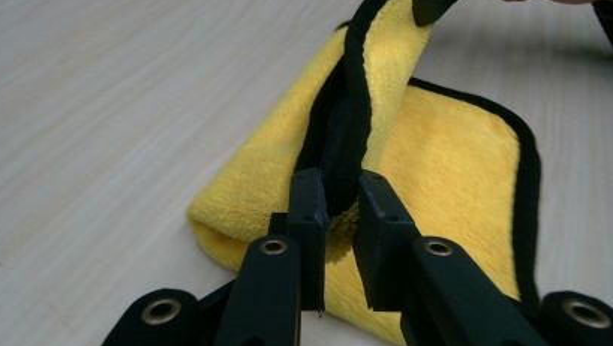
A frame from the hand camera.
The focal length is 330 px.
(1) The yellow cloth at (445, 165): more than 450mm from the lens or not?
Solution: no
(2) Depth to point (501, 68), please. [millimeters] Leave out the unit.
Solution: 292
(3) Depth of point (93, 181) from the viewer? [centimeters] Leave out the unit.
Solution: 18.9
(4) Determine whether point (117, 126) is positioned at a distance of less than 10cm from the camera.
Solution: no
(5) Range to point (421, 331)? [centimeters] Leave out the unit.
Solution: 6.8
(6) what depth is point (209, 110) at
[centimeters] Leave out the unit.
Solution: 23.1
